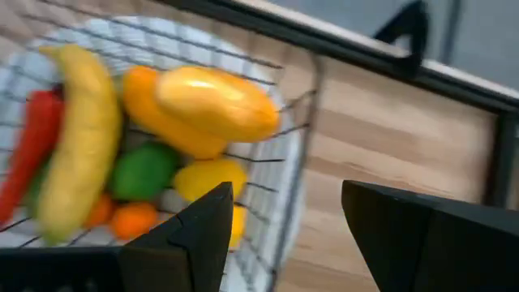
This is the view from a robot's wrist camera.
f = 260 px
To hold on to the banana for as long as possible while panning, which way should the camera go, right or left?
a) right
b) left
b
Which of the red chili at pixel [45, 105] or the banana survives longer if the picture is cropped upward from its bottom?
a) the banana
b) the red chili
b
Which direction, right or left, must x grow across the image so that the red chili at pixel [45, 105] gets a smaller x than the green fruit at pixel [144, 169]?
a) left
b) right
b
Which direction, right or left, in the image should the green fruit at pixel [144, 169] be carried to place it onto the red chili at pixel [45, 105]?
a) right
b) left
b
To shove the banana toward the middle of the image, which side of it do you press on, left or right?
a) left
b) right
a
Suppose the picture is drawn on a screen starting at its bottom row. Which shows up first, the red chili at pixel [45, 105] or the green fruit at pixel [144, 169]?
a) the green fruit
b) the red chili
a
